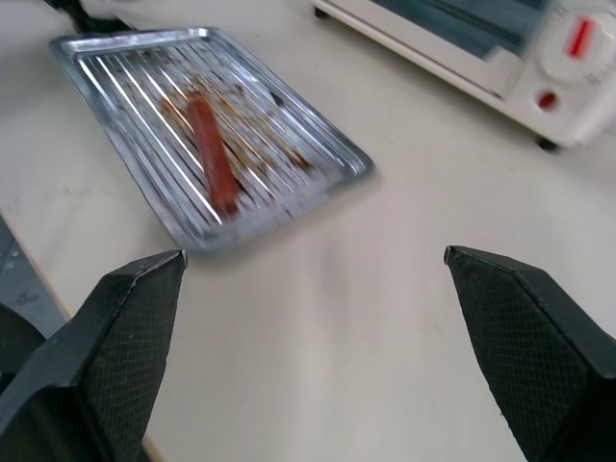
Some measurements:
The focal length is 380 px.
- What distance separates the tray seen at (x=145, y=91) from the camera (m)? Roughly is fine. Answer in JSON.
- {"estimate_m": 0.30}
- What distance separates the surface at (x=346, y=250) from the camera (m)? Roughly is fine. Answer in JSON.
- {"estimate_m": 0.23}
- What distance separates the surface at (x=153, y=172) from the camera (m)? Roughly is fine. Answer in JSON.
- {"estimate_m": 0.24}
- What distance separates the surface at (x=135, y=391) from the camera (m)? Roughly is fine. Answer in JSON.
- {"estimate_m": 0.07}
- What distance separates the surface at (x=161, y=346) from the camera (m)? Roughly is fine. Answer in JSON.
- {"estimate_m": 0.08}
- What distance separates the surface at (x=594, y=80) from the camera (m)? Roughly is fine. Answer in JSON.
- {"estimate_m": 0.26}
